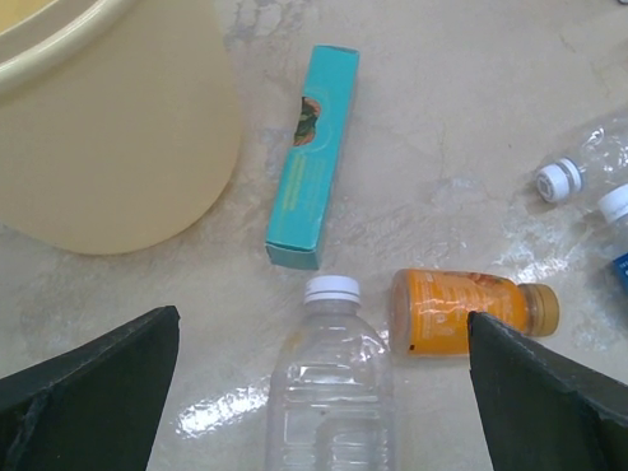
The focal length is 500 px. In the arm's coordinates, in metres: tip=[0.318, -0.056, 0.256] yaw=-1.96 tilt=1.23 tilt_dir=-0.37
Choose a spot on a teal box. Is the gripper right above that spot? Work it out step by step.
Teal box: pixel (305, 189)
Where the gripper would land: (343, 382)
Gap right in the picture ≈ -0.031 m
Gap up in the picture ≈ 0.144 m
Picture right, in the arm's axes = (cos(yaw), sin(yaw)) = (cos(-1.96), sin(-1.96)) = (-0.379, -0.925)
Picture up, in the arm's axes = (-sin(yaw), cos(yaw)) = (0.925, -0.379)
Move = gap right × picture right + gap up × picture up = -0.031 × (-0.379, -0.925) + 0.144 × (0.925, -0.379) = (0.145, -0.026) m
New position = tip + move = (0.318, -0.056) + (0.145, -0.026) = (0.463, -0.082) m
Length of the move = √(0.145² + (-0.026)²) = 0.147 m
Lined up (within 0.02 m)? 0.147 ≥ 0.02, so no
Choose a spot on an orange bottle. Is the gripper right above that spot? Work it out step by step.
Orange bottle: pixel (432, 301)
Where the gripper would land: (343, 382)
Gap right in the picture ≈ 0.059 m
Gap up in the picture ≈ 0.053 m
Picture right, in the arm's axes = (cos(yaw), sin(yaw)) = (cos(-1.96), sin(-1.96)) = (-0.379, -0.925)
Picture up, in the arm's axes = (-sin(yaw), cos(yaw)) = (0.925, -0.379)
Move = gap right × picture right + gap up × picture up = 0.059 × (-0.379, -0.925) + 0.053 × (0.925, -0.379) = (0.027, -0.075) m
New position = tip + move = (0.318, -0.056) + (0.027, -0.075) = (0.345, -0.131) m
Length of the move = √(0.027² + (-0.075)²) = 0.080 m
Lined up (within 0.02 m)? 0.080 ≥ 0.02, so no
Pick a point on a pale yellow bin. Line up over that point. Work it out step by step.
Pale yellow bin: pixel (87, 119)
Where the gripper would land: (343, 382)
Gap right in the picture ≈ -0.121 m
Gap up in the picture ≈ 0.110 m
Picture right, in the arm's axes = (cos(yaw), sin(yaw)) = (cos(-1.96), sin(-1.96)) = (-0.379, -0.925)
Picture up, in the arm's axes = (-sin(yaw), cos(yaw)) = (0.925, -0.379)
Move = gap right × picture right + gap up × picture up = -0.121 × (-0.379, -0.925) + 0.110 × (0.925, -0.379) = (0.148, 0.070) m
New position = tip + move = (0.318, -0.056) + (0.148, 0.070) = (0.466, 0.014) m
Length of the move = √(0.148² + 0.070²) = 0.164 m
Already lined up (within 0.02 m)? 0.164 ≥ 0.02, so no
